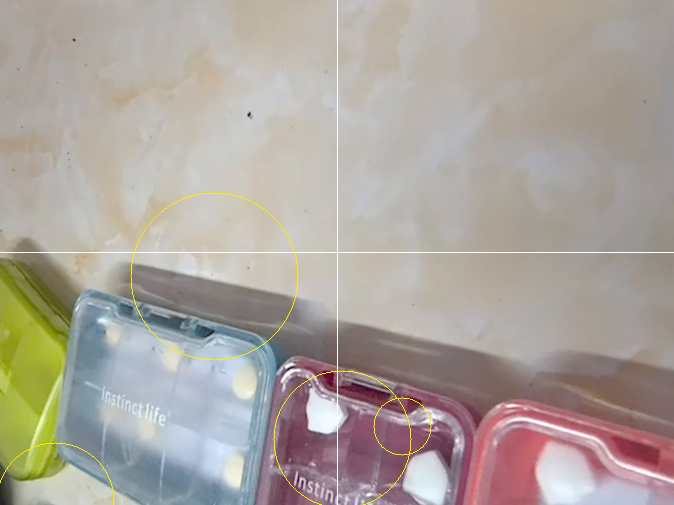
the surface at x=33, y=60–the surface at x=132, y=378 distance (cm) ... 21.4
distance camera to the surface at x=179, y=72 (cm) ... 30.1
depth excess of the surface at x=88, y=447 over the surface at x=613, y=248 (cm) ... 8.1
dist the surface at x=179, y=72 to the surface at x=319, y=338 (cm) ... 13.7
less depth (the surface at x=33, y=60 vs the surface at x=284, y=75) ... surface at x=284, y=75
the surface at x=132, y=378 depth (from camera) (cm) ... 25.4
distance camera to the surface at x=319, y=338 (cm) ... 23.4
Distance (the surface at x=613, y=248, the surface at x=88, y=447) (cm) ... 20.4
